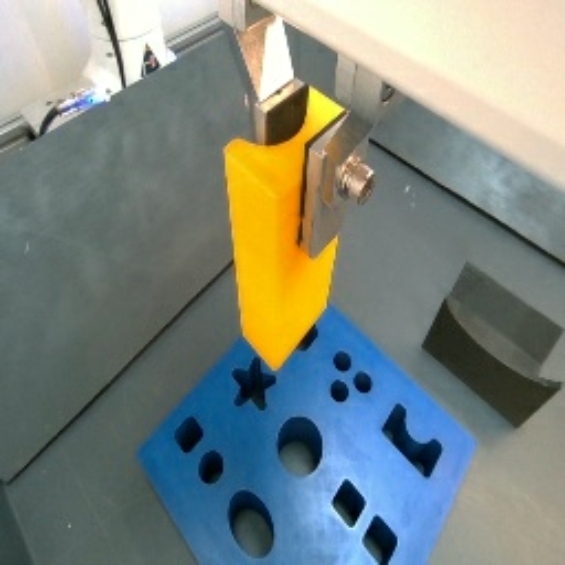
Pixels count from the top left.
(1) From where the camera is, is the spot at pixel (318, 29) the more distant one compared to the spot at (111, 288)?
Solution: no
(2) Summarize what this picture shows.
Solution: A metal gripper holds a yellow block above a blue board with variously shaped holes, with a dark block with a curved cutout lying nearby on a grey surface.
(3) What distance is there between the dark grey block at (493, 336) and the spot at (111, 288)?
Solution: 19.6 inches
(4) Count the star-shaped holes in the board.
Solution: There is one star-shaped hole.
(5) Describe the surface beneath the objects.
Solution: A flat, matte grey surface
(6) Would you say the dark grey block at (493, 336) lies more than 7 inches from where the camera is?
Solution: yes
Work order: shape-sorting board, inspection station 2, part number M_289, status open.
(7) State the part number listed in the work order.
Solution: M_289
